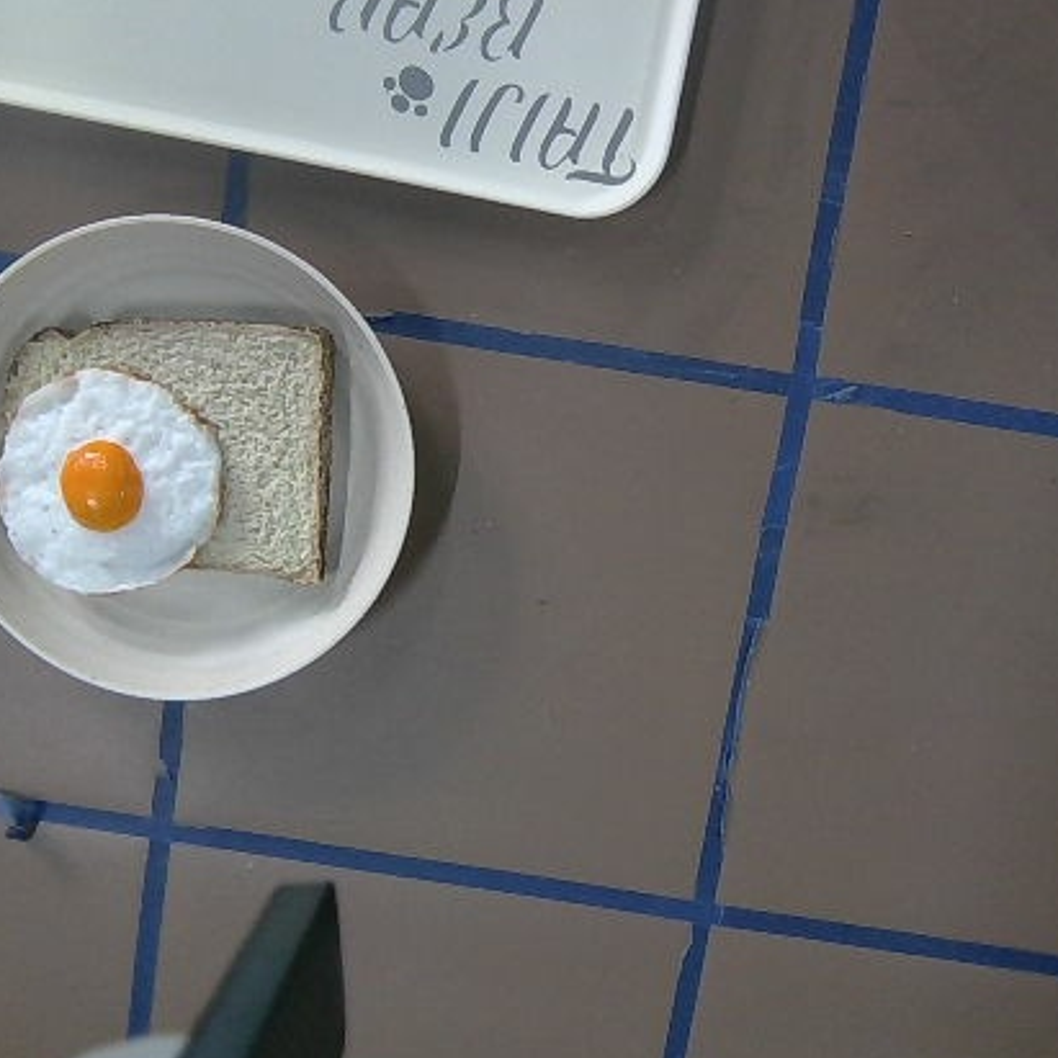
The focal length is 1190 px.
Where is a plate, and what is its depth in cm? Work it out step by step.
Position in the image: (199, 637)
Edge pixels: (59, 237), (279, 676)
Apparent size = √((279 − 59)² + (676 − 237)²) = 491 px
Physical size ≈ 19.8 cm
Distance = focal length × physical size ÷ apparent size = 1190 × 19.8 ÷ 491 = 48.0 cm
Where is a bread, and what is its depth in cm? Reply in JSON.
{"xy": [256, 379], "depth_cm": 48.7}
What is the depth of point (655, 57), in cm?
48.3
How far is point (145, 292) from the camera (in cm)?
49.5
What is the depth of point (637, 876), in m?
0.531
